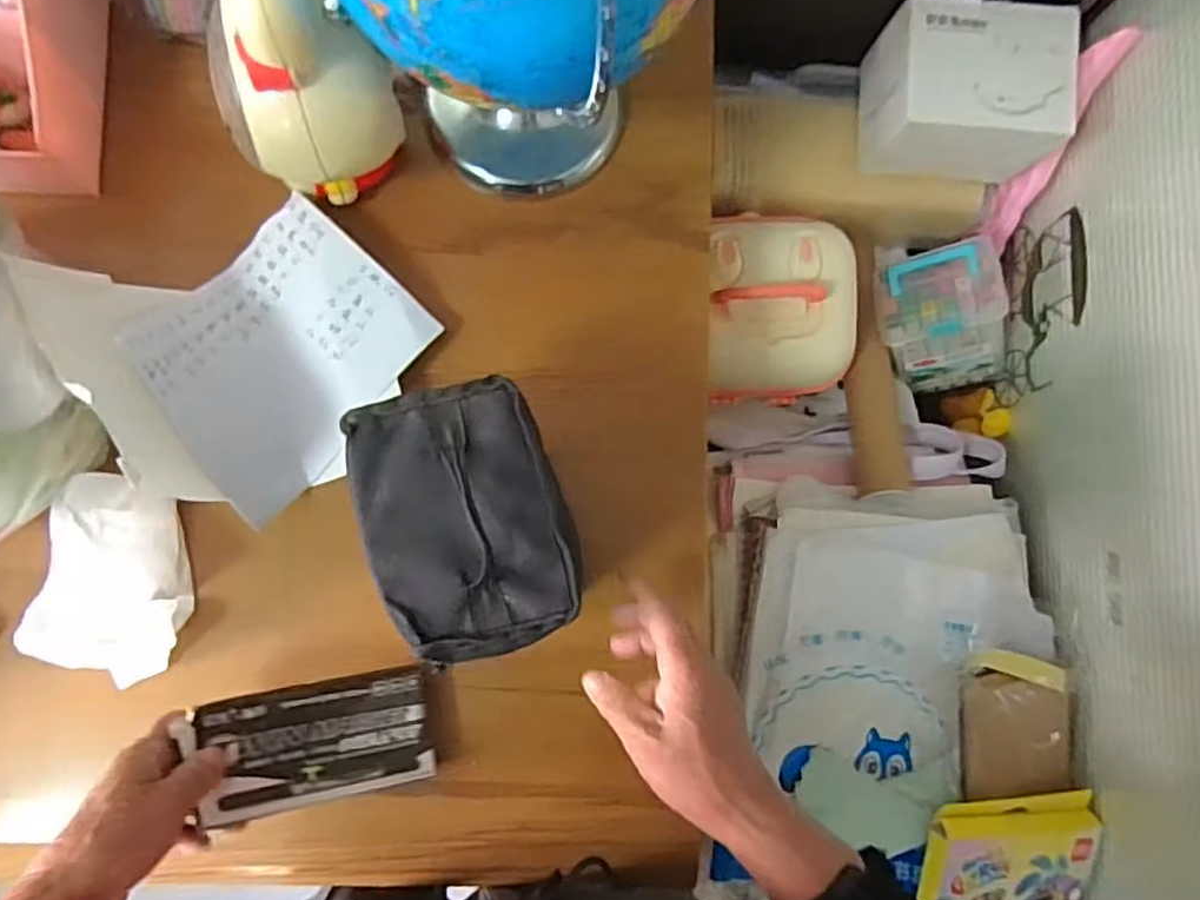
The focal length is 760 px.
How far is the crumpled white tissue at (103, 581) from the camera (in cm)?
51.3
